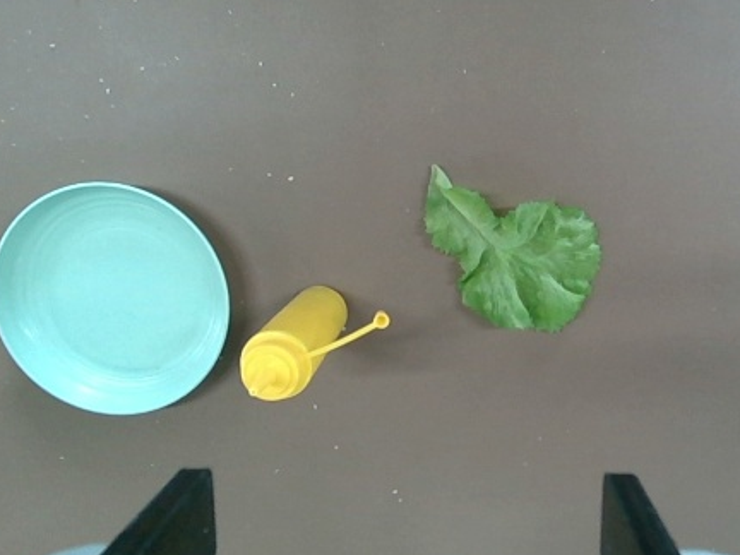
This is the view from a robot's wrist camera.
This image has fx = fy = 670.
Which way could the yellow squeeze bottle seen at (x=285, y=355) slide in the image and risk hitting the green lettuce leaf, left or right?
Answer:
Right.
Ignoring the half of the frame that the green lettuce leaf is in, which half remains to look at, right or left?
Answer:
Left.
